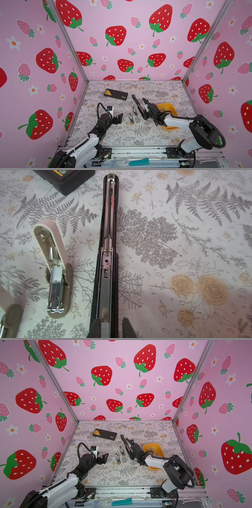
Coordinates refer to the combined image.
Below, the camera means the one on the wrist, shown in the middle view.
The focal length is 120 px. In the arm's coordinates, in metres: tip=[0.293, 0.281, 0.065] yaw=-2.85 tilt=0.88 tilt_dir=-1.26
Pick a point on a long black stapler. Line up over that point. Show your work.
Long black stapler: pixel (107, 284)
Where the gripper would land: (110, 323)
Offset right in the picture ≈ -0.003 m
Offset up in the picture ≈ 0.038 m
Picture right, in the arm's axes = (cos(yaw), sin(yaw)) = (cos(-2.85), sin(-2.85)) = (-0.958, -0.287)
Picture up, in the arm's axes = (-sin(yaw), cos(yaw)) = (0.287, -0.958)
Move = offset right × picture right + offset up × picture up = -0.003 × (-0.958, -0.287) + 0.038 × (0.287, -0.958) = (0.014, -0.036) m
Goal = tip + move = (0.293, 0.281) + (0.014, -0.036) = (0.307, 0.245) m
Length of the move = √(0.014² + (-0.036)²) = 0.039 m
Lined up before the move (within 0.02 m)? 0.039 ≥ 0.02, so no
